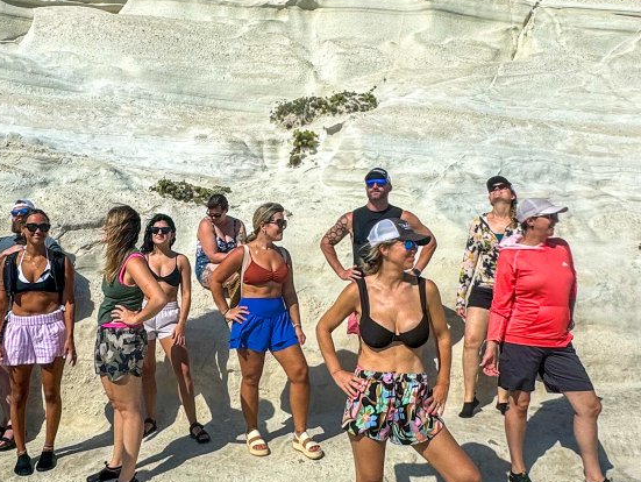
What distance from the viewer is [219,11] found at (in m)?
16.4

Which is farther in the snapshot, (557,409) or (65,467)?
(557,409)

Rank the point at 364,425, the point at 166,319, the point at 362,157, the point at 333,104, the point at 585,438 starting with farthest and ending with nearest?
1. the point at 333,104
2. the point at 362,157
3. the point at 166,319
4. the point at 585,438
5. the point at 364,425

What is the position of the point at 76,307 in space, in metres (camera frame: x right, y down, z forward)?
(-2.78, 0.76, 7.12)

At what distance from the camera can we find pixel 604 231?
9.25 meters

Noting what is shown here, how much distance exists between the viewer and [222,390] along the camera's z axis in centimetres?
678

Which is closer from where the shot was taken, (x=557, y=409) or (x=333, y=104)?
(x=557, y=409)

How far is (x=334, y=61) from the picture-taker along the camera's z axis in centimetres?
1520

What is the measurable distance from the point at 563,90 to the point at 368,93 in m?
3.67

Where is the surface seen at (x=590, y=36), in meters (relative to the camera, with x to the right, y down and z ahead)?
(5.94, -4.55, 15.81)

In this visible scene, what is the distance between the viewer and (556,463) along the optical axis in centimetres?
553

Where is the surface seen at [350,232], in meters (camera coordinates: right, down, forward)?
(0.28, -0.08, 6.64)

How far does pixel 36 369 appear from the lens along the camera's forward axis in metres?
6.70

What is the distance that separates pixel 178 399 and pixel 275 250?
209 centimetres

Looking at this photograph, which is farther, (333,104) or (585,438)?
(333,104)

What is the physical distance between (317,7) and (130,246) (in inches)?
514

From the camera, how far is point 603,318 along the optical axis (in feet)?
25.4

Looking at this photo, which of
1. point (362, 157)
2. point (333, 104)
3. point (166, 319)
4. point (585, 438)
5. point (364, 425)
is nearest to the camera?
point (364, 425)

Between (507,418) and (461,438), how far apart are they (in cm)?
78

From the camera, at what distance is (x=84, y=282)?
743 cm

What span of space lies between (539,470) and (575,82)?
10089mm

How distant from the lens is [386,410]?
12.4ft

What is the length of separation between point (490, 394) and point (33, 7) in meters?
15.5
